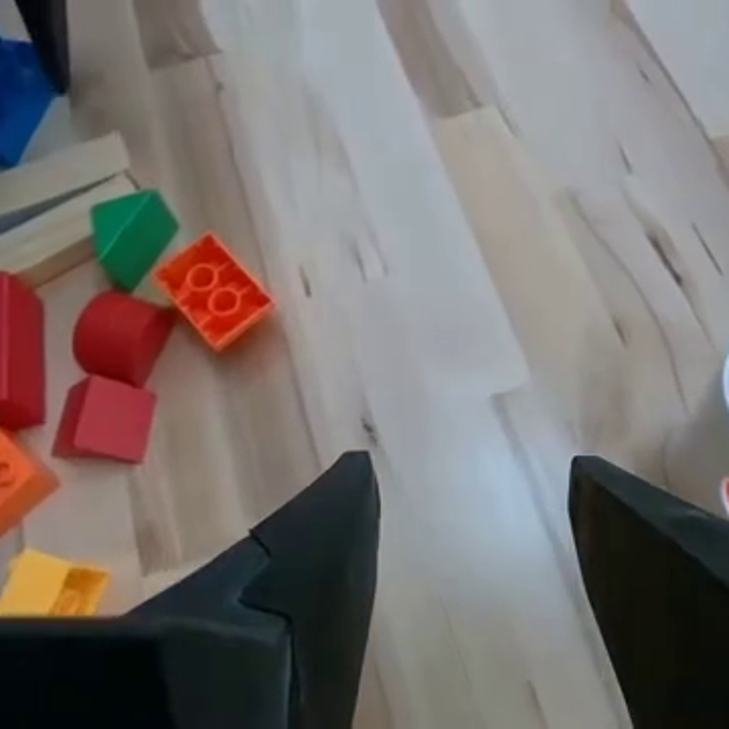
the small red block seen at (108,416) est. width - 3.4cm
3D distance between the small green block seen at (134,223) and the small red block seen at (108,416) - 8.5cm
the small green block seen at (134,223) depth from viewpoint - 28.8cm
